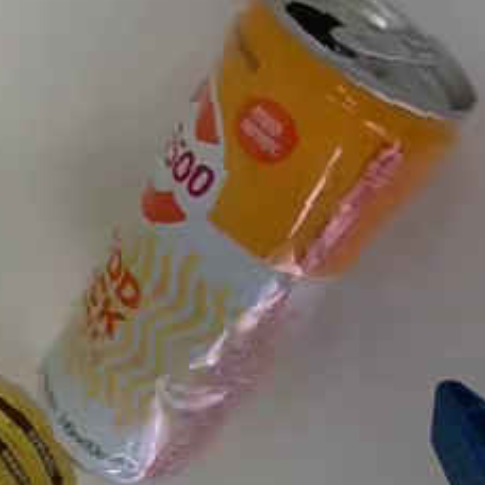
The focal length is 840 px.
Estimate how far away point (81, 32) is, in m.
0.244
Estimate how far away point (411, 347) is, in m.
0.219
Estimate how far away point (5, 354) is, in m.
0.301
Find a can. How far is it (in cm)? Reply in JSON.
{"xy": [315, 115], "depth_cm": 15.9}
